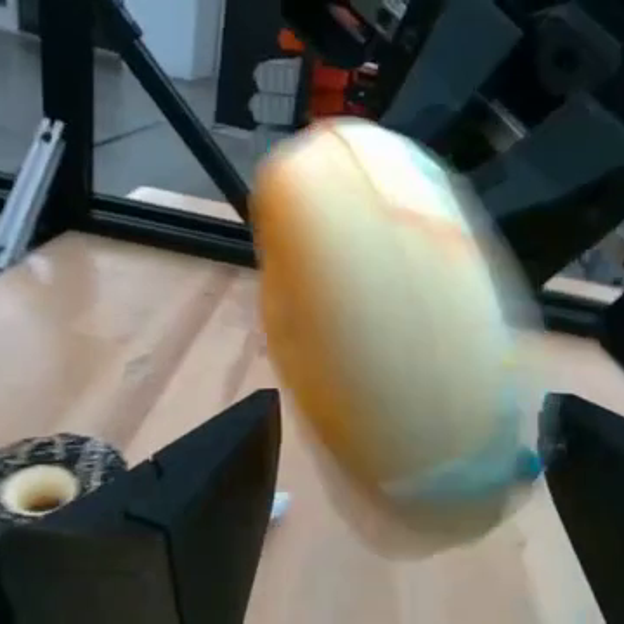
Query: need the TCP aimed at the pale glazed doughnut at (387,292), camera frame up or down?
Result: Up.
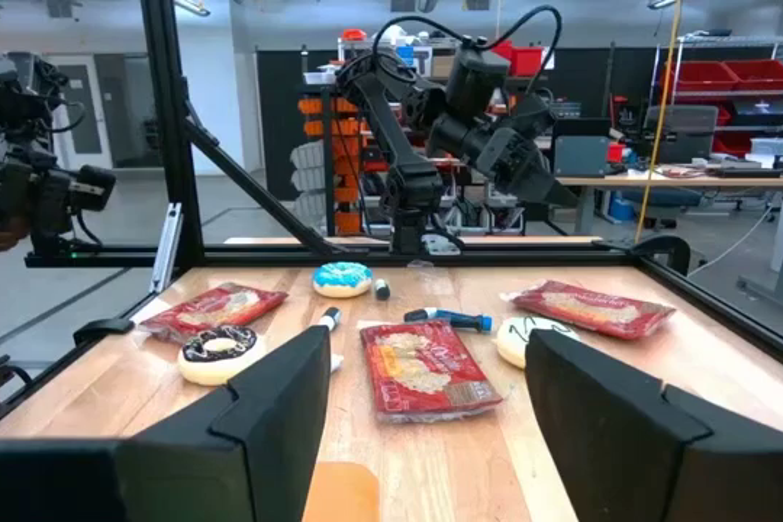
Query: need the TCP aimed at the sprinkled donut at (225,348), camera frame up or down?
Result: Down.
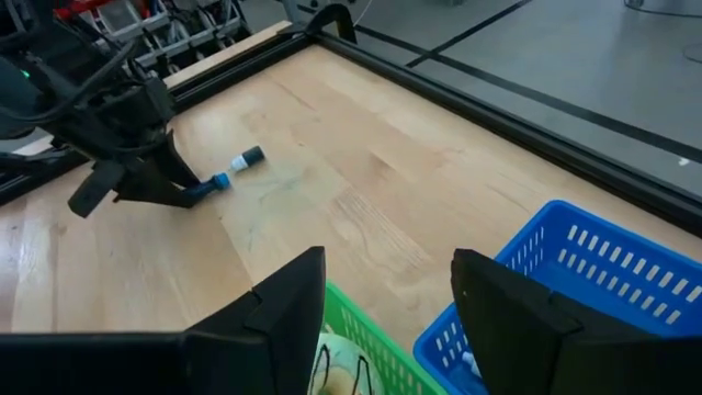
Query: need the TCP aimed at the blue basket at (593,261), camera frame up or down?
Result: Down.
